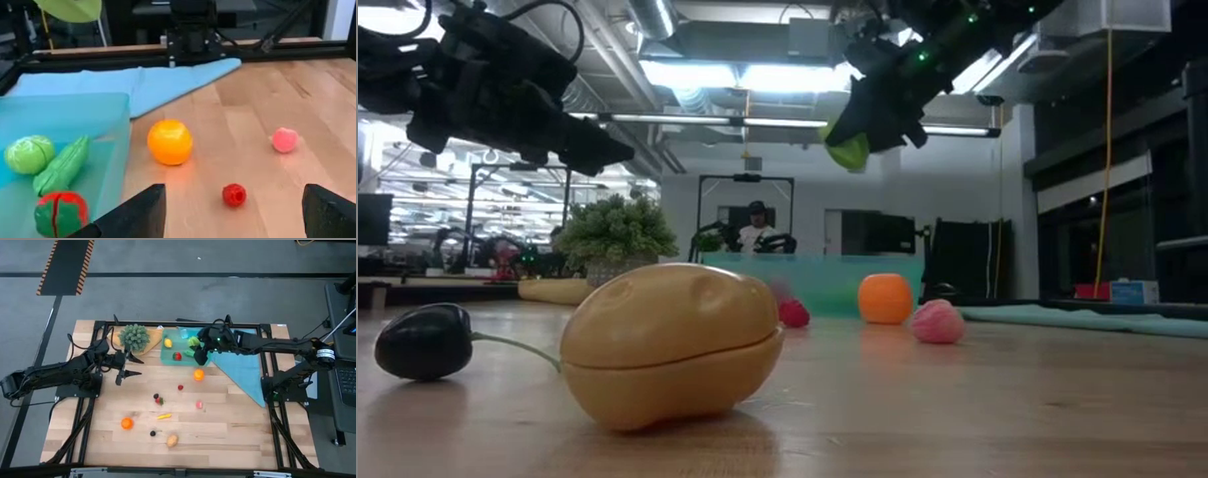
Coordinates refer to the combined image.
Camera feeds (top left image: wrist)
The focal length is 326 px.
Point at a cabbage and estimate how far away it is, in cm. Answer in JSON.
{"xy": [30, 154], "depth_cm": 35.7}
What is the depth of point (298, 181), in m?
0.372
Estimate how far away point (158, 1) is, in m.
0.961
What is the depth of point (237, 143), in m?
0.442
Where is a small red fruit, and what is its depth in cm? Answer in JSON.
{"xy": [233, 196], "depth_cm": 32.9}
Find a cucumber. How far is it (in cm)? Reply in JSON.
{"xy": [63, 165], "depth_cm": 35.0}
